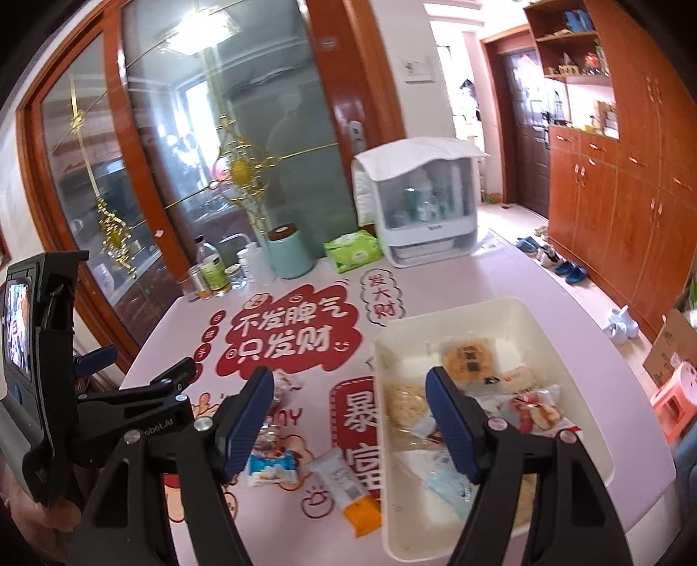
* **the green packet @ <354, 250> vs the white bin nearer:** The white bin.
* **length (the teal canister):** 15 centimetres.
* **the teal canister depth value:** 72 centimetres.
